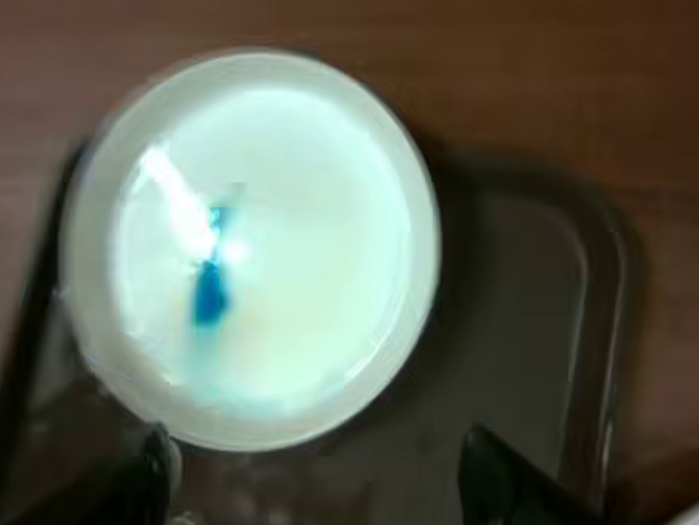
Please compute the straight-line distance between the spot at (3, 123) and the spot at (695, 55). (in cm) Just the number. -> 40.7
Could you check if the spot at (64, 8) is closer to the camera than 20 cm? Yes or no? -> No.
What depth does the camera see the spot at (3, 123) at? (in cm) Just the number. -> 32.4
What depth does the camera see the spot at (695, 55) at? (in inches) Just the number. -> 10.0
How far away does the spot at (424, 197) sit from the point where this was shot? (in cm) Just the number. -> 24.6
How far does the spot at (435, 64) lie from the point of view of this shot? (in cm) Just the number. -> 27.6
